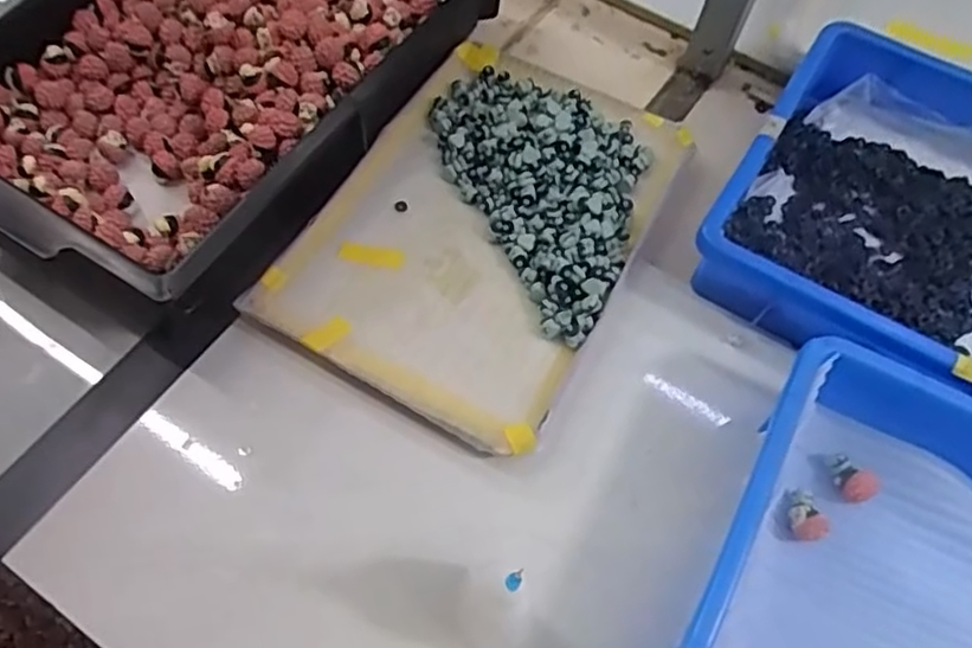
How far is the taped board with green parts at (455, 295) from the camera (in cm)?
50.0
